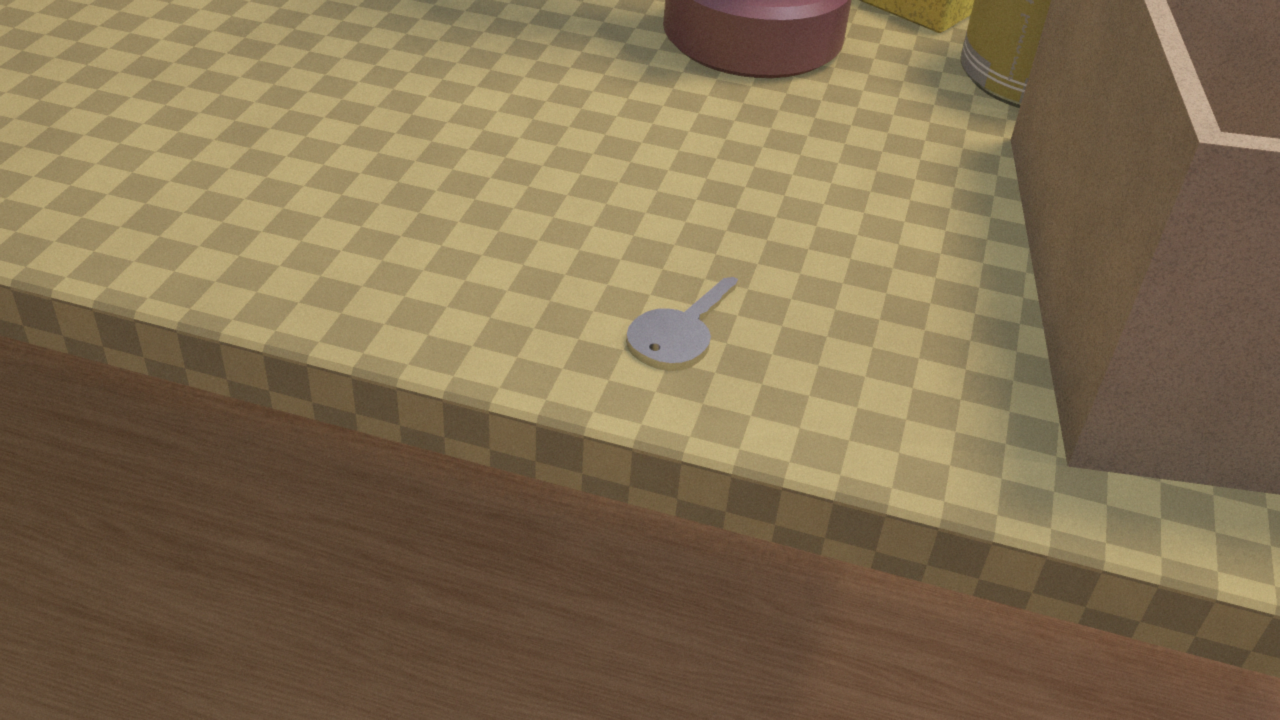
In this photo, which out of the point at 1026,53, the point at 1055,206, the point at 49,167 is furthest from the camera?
the point at 1026,53

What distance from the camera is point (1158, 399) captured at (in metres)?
0.38

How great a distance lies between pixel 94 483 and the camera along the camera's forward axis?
142.1 centimetres

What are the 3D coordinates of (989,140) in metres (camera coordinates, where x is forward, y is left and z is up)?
(0.554, -0.152, 0.095)

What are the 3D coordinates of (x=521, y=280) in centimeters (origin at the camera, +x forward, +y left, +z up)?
(46.1, 4.3, 2.9)

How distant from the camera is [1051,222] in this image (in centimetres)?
46.7

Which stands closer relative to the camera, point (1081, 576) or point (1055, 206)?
point (1081, 576)

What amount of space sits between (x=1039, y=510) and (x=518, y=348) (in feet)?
0.58

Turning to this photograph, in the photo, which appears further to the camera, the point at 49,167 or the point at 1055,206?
the point at 49,167

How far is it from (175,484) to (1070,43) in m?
1.20

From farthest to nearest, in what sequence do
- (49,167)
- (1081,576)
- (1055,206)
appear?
1. (49,167)
2. (1055,206)
3. (1081,576)

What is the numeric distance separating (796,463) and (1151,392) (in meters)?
0.11

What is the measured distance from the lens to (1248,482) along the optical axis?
40.1cm

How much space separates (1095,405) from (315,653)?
1.03m

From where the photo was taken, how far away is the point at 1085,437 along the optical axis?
39.7 centimetres

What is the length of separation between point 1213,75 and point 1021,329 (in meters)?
0.15

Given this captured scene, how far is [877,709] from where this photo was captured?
1.26m

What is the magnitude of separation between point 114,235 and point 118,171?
0.04 meters

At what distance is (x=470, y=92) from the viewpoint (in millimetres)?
558

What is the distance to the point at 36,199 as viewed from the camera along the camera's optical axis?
1.573 feet

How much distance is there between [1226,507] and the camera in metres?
0.40

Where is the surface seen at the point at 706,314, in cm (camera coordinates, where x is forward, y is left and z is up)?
(45.0, -2.3, 1.6)
